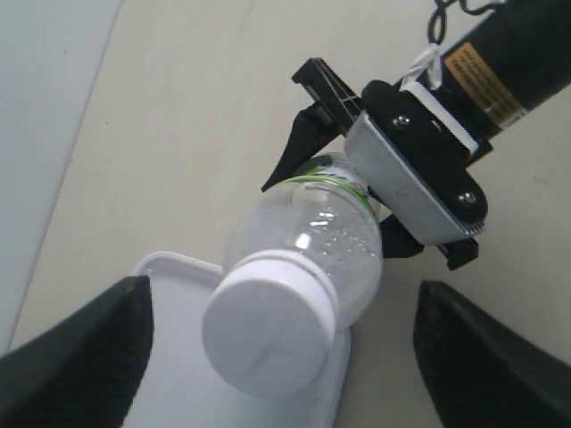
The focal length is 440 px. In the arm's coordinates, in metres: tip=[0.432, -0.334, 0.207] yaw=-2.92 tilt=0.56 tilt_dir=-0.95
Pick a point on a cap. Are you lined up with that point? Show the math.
Cap: at (268, 334)
Where the gripper would land: (294, 309)
Gap right in the picture ~ -0.008 m
Gap up in the picture ~ -0.007 m
Picture right, in the arm's axes = (cos(yaw), sin(yaw)) = (cos(-2.92), sin(-2.92)) = (-0.976, -0.220)
Picture up, in the arm's axes = (-sin(yaw), cos(yaw)) = (0.220, -0.976)
Move = gap right * picture right + gap up * picture up = -0.008 * (-0.976, -0.220) + (-0.007) * (0.220, -0.976) = (0.006, 0.009) m
New position = tip + move = (0.432, -0.334) + (0.006, 0.009) = (0.438, -0.325) m
Distance to move = sqrt(0.006**2 + 0.009**2) = 0.011 m
Lined up (within 0.02 m)? 0.011 < 0.02, so yes
